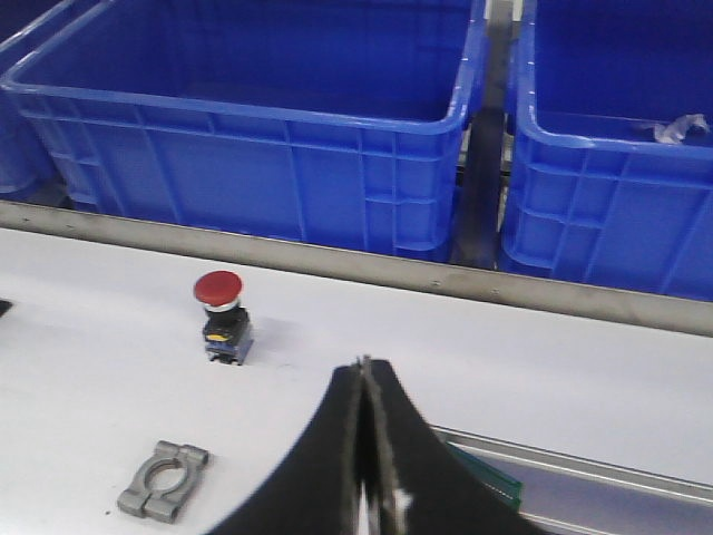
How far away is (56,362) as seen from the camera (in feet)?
1.56

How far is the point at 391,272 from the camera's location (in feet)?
1.78

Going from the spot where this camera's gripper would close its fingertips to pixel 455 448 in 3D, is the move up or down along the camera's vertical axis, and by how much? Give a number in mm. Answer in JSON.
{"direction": "down", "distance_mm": 109}

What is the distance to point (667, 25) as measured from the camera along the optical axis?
0.62 m

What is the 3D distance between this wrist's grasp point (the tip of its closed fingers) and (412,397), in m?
0.34

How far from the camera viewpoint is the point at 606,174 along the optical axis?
0.42 metres

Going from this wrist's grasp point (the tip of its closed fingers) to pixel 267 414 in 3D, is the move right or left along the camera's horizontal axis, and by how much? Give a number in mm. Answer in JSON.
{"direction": "left", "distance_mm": 70}

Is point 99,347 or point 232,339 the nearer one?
point 232,339

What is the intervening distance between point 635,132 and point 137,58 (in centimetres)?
62.3

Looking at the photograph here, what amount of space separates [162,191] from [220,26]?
0.30 metres

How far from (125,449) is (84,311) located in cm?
17.4

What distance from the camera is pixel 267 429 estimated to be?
420mm

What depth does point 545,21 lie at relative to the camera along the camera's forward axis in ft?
2.13

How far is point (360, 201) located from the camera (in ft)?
1.65

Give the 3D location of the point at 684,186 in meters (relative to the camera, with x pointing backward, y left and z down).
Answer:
(-0.414, -0.248, -0.051)

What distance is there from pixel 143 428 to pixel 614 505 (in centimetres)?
33.9

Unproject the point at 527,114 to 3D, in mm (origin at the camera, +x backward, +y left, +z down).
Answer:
(-436, -138, -111)

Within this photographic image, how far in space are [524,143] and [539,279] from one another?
0.13 meters

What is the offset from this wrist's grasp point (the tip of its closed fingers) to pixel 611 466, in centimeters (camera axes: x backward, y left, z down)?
(-26.6, -17.5, 11.4)

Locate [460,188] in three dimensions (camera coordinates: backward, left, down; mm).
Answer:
(-606, -119, -73)

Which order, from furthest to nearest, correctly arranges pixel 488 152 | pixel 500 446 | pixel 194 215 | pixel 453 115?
pixel 488 152
pixel 194 215
pixel 453 115
pixel 500 446

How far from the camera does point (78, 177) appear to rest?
1.892 feet

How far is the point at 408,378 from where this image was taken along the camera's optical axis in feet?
1.50

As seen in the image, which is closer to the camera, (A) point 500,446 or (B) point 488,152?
(A) point 500,446

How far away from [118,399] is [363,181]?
271mm

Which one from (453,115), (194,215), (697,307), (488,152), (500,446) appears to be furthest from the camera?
(488,152)

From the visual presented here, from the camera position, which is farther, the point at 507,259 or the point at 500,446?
the point at 507,259
